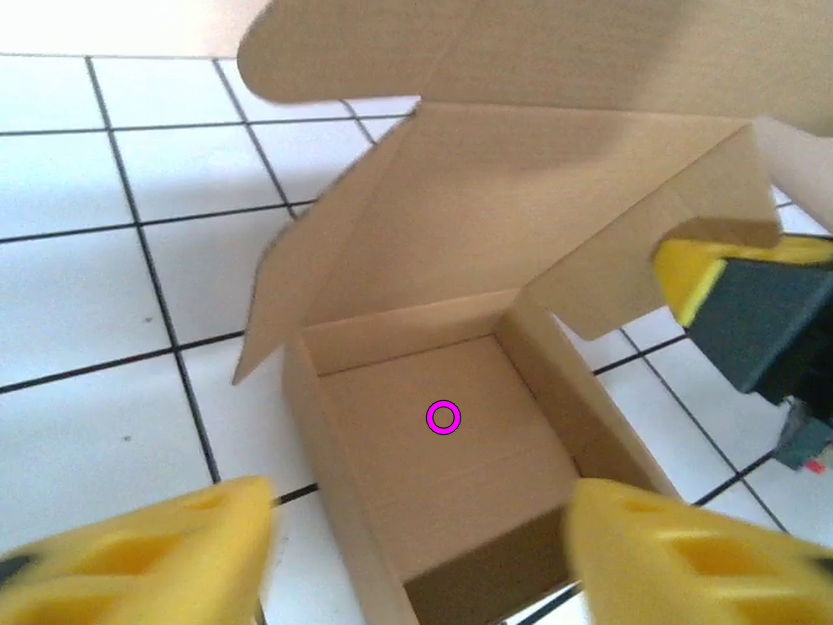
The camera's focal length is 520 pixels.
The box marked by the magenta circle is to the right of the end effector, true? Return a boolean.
true
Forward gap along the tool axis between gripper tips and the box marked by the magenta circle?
0.172 m
